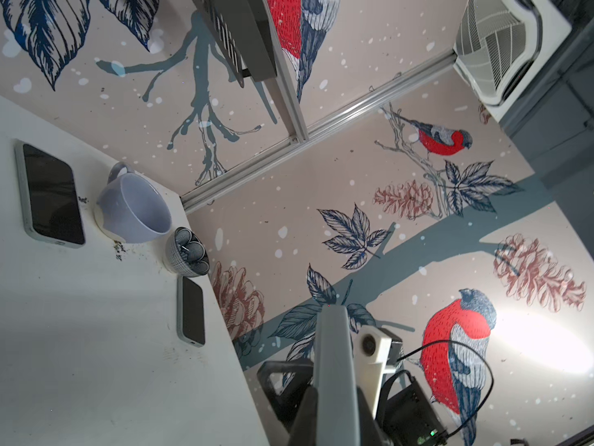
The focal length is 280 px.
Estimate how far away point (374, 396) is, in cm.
29.1
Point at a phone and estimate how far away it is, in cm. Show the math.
Position in the image: (48, 190)
Edges: (21, 199), (75, 189)
Apparent size = sqrt((75 - 21)^2 + (199 - 189)^2) = 55 px
True size ≈ 7.7 cm
Depth = focal length * true size / apparent size = 280 * 7.7 / 55 = 39.2 cm
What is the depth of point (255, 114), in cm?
72.5
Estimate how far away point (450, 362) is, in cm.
71.6
